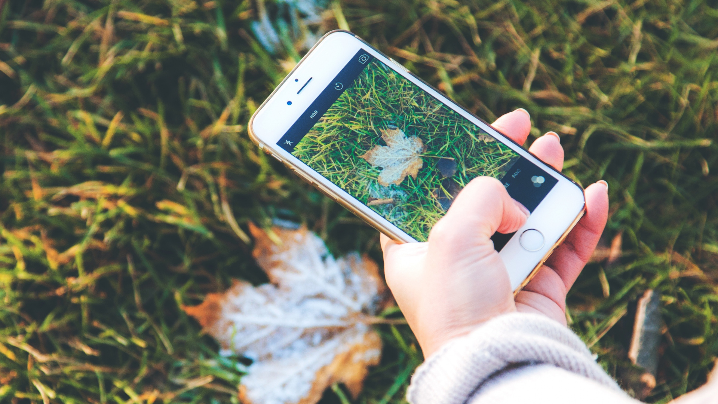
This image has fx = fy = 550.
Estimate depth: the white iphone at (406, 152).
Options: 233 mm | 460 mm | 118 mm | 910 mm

233 mm

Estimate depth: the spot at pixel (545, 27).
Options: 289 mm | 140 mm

289 mm

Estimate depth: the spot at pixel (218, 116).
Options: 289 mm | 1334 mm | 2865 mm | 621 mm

289 mm

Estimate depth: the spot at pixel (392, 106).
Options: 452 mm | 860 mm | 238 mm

238 mm

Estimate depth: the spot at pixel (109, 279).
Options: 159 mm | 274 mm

274 mm

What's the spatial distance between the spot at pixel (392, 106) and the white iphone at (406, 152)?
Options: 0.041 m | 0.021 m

0.021 m

